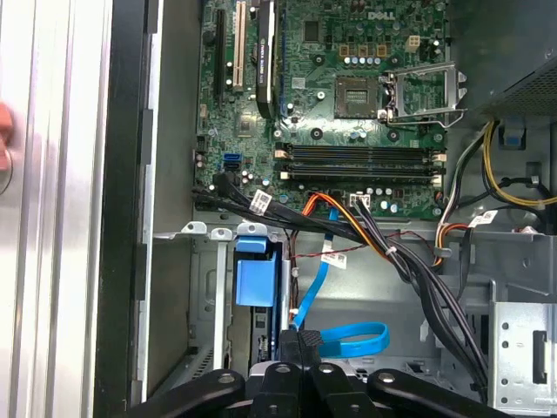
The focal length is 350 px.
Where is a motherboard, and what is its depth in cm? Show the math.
Pixel: (302, 104)
Opposite edges: (199, 101), (427, 109)
Apparent size = √((427 - 199)² + (109 - 101)²) = 228 px
Physical size ≈ 22.1 cm
Depth = focal length × physical size / apparent size = 350 × 22.1 / 228 = 33.9 cm
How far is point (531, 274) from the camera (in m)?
0.21
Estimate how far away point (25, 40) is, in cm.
38.2
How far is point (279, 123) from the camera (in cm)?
34.3
